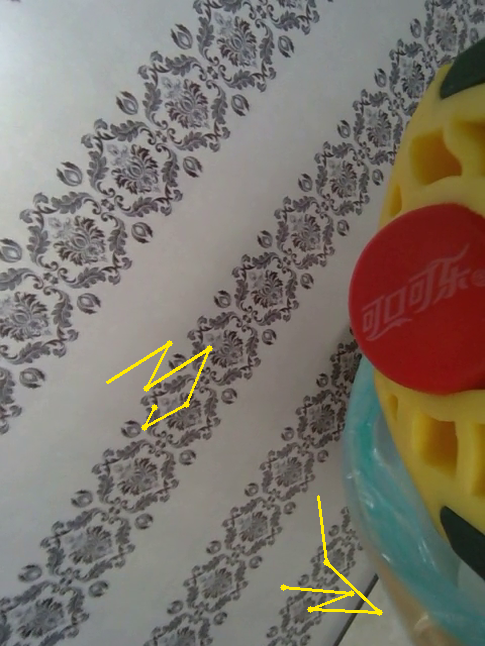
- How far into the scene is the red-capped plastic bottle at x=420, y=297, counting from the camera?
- 68 mm
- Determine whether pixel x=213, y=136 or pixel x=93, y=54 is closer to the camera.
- Pixel x=93, y=54
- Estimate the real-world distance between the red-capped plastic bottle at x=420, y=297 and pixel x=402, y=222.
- 14 mm
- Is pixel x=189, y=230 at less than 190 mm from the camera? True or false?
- False
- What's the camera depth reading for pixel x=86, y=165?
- 247 mm
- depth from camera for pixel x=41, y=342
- 255 mm
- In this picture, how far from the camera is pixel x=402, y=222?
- 70 mm
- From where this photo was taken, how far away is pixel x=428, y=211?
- 66 mm
